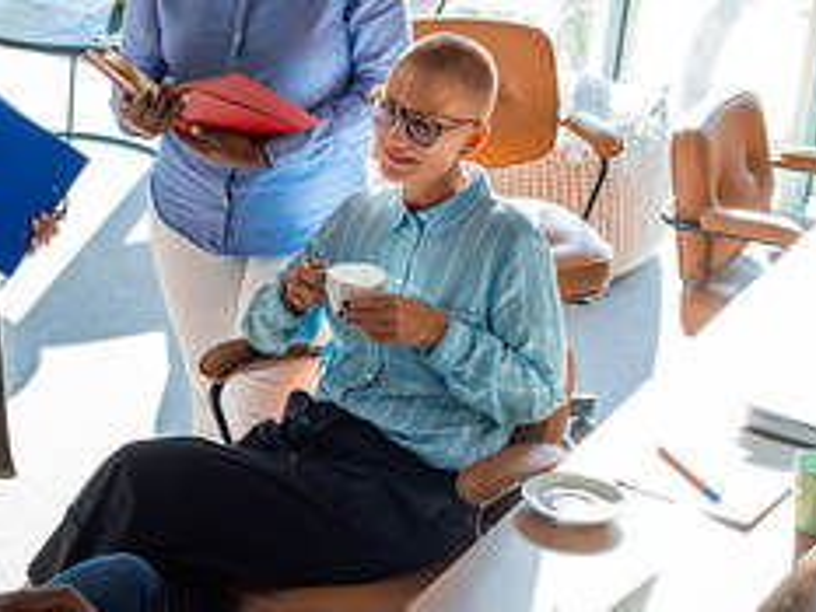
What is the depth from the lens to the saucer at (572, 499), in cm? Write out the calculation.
Edge pixels: (522, 496), (624, 501)
True size across the line of sight ~ 12.2 cm
Apparent size = sqrt((624 - 522)**2 + (501 - 496)**2) = 102 px
Focal length ~ 2040 px
Depth = focal length * true size / apparent size = 2040 * 12.2 / 102 = 244.0 cm
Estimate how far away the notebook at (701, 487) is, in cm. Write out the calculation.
Edge pixels: (581, 464), (792, 492)
True size across the line of sight ~ 26.6 cm
Apparent size = sqrt((792 - 581)**2 + (492 - 464)**2) = 213 px
Depth = focal length * true size / apparent size = 2040 * 26.6 / 213 = 254.8 cm
